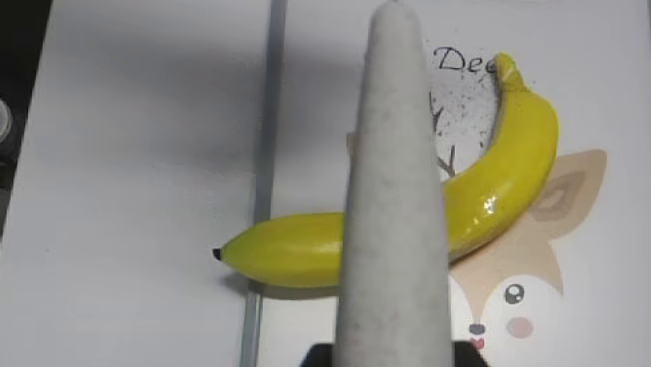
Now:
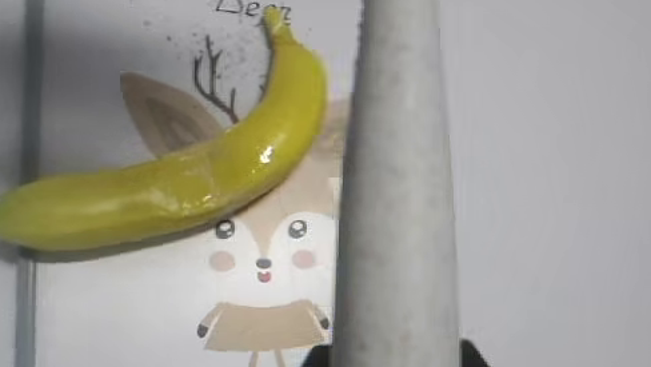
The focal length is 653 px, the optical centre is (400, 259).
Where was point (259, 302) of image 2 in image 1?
out of view
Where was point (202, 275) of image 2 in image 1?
hidden
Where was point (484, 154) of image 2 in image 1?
out of view
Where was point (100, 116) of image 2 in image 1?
[332, 161]
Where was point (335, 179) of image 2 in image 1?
[555, 241]
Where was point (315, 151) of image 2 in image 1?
[536, 210]
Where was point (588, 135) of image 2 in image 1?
out of view
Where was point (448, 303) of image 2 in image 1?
moved
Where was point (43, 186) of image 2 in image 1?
[276, 224]
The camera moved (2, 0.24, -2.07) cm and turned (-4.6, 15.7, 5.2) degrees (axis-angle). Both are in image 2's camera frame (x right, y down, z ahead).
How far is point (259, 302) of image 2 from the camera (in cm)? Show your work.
In image 1: out of view, so can't triangulate
Estimated depth ≈ 33.6 cm
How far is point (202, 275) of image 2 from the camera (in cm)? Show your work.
In image 1: hidden, so can't triangulate
Estimated depth ≈ 32.9 cm
